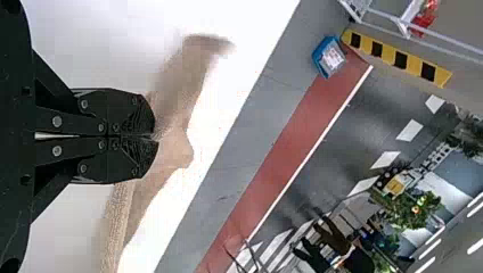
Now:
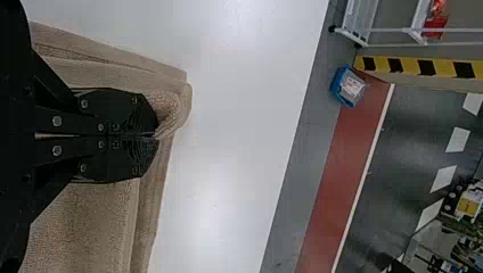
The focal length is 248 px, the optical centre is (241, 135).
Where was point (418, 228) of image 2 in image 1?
[350, 194]
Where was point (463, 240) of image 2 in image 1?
[381, 211]
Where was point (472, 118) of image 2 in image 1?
[429, 115]
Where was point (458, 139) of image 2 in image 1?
[410, 130]
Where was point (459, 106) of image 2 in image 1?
[422, 101]
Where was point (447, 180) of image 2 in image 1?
[388, 161]
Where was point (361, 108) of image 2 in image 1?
[334, 82]
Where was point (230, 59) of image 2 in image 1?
[204, 29]
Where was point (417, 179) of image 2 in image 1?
[363, 155]
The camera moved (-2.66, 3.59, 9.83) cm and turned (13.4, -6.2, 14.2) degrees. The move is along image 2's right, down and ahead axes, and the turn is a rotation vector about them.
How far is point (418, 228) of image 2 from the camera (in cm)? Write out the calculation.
In image 1: (350, 194)
Lens distortion: small
Without the rotation = (350, 194) rotated by (-13.4, 6.2, -14.2) degrees = (415, 228)
Parallax in x = 415 − 418 = -3 px, too small to triangulate
Depth by eye ≈ 569.4 cm
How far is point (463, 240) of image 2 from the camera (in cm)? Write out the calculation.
In image 1: (381, 211)
Lens distortion: small
Without the rotation = (381, 211) rotated by (-13.4, 6.2, -14.2) degrees = (460, 240)
Parallax in x = 460 − 463 = -3 px, too small to triangulate
Depth by eye ≈ 713.6 cm
